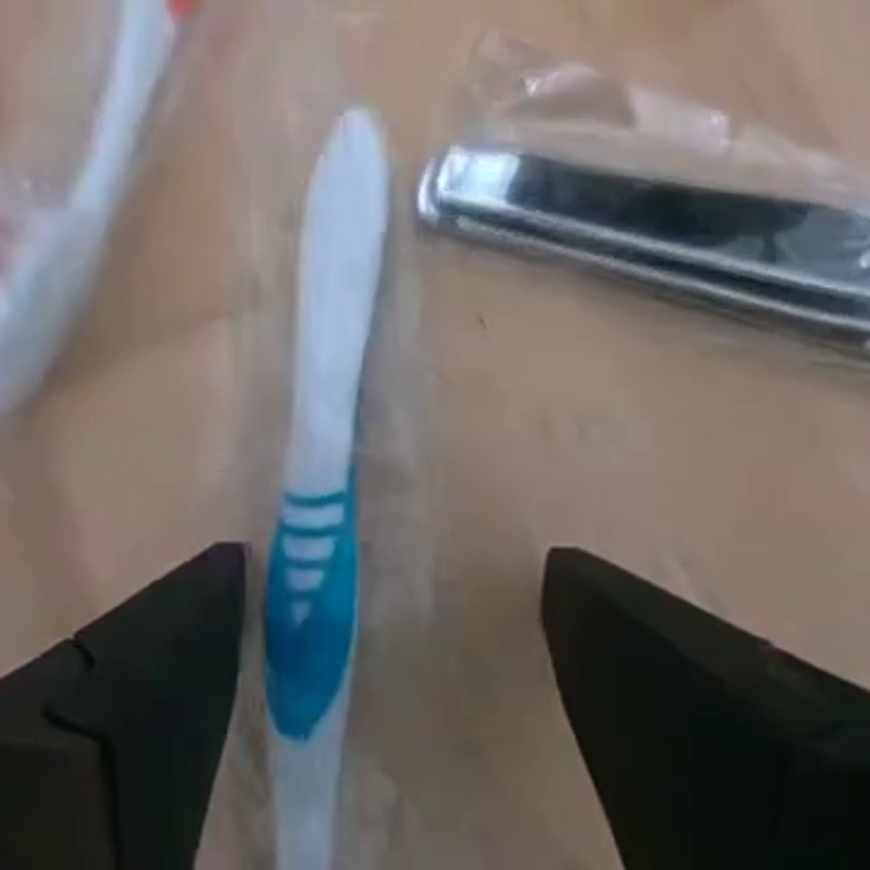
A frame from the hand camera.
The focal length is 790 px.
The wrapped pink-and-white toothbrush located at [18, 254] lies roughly 76mm from the fingertips.
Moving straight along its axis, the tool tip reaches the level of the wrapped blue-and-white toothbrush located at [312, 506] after 6mm.
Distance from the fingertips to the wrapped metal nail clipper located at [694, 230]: 66mm.
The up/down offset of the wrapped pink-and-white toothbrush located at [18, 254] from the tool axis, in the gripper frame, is 40mm up.
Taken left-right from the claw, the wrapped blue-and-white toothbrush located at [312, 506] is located 14mm to the left.
